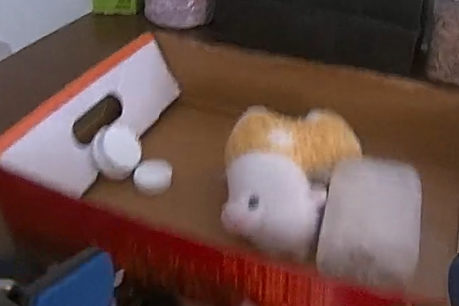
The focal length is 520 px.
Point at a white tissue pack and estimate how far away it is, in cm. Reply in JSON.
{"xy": [371, 218], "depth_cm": 32.3}
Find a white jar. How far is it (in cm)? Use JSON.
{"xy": [116, 152], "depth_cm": 38.9}
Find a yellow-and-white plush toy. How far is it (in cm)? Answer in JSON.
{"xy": [288, 166], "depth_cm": 34.7}
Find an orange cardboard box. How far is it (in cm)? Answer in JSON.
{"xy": [170, 245], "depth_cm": 26.8}
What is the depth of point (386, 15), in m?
0.568
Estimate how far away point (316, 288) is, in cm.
24.7
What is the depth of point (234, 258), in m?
0.255
